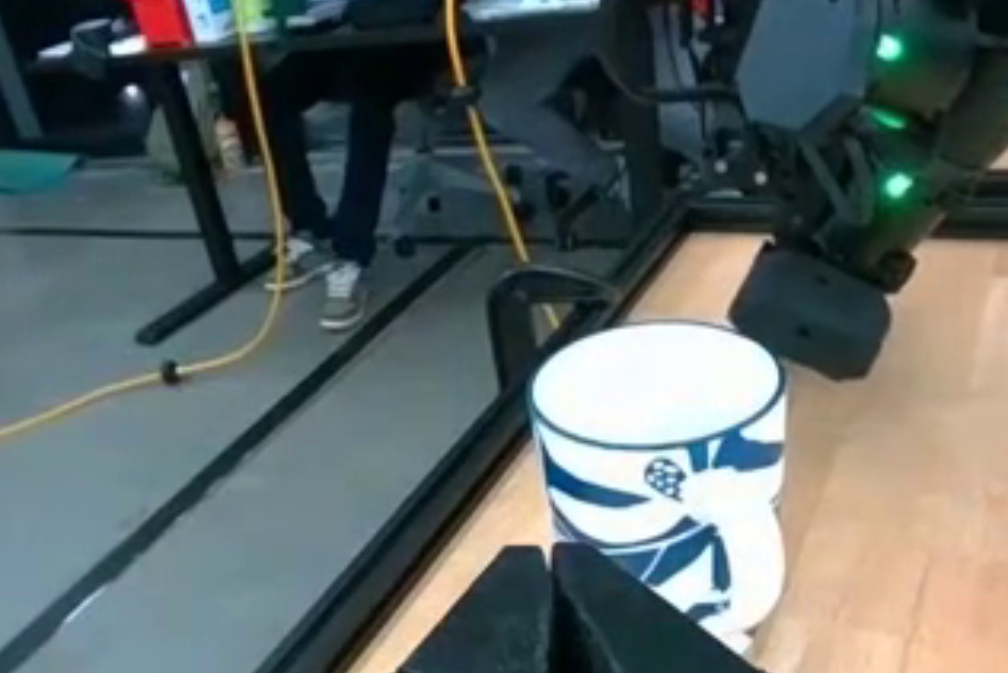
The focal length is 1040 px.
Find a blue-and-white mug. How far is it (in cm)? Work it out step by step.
Pixel: (661, 390)
Edges: (547, 486), (783, 486)
Span in the image = 783 − 547 = 236 px
Physical span ≈ 7.6 cm
Distance = focal length × physical span / span in the image = 1040 × 7.6 / 236 = 33.5 cm
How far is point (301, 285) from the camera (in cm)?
316.8
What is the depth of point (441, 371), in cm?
251.6
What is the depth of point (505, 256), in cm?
309.5
